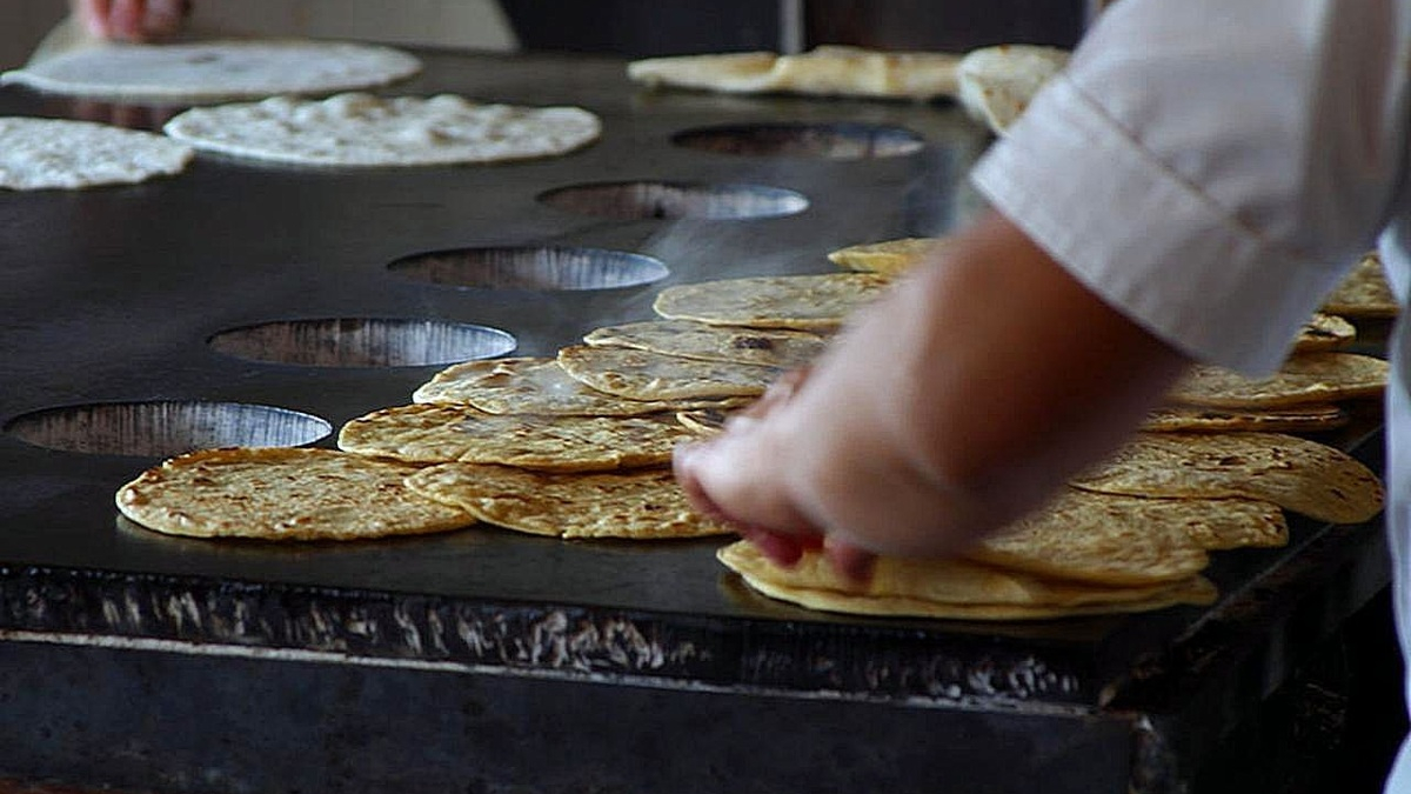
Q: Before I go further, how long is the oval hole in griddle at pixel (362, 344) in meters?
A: 0.13
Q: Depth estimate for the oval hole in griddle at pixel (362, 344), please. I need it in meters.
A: 1.37
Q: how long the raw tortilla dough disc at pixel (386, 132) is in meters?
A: 0.26
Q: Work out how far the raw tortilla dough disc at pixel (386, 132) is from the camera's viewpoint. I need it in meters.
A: 1.88
